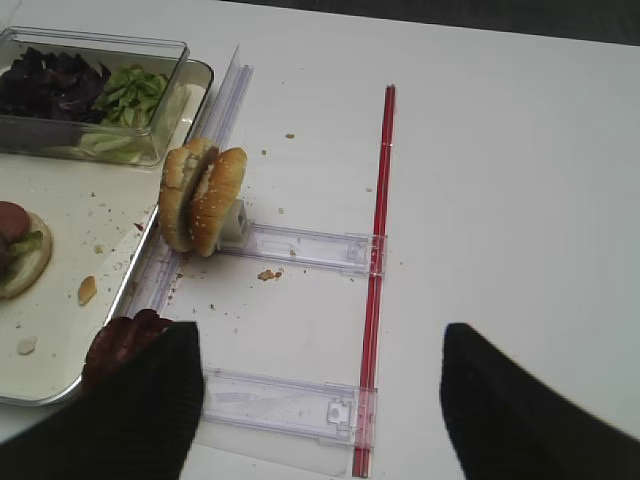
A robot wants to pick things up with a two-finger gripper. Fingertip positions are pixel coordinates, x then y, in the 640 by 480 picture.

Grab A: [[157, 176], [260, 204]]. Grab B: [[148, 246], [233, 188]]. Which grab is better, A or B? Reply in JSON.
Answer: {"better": "A", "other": "finger_hits_object"}

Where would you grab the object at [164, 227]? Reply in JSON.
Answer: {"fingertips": [[153, 181], [262, 200]]}

